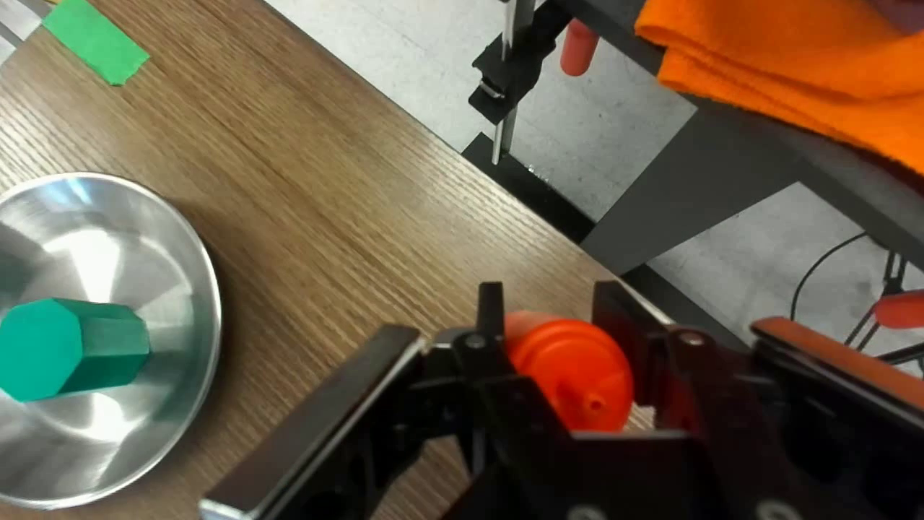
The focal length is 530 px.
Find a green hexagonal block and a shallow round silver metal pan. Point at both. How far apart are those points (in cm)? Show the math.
Green hexagonal block: pixel (43, 354), depth ≈ 20.4 cm
Shallow round silver metal pan: pixel (181, 289), depth ≈ 24.8 cm
Offset in the image plane ≈ 3.7 cm
Depth offset = 24.8 − 20.4 = 4.4 cm
Straight-line distance = √(offset in the image plane² + depth offset²) = √(3.7² + 4.4²) = 5.7 cm
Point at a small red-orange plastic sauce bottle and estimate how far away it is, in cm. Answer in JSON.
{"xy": [577, 368], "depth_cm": 13.3}
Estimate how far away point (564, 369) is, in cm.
13.3
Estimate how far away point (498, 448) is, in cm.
8.7
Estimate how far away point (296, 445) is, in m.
0.092
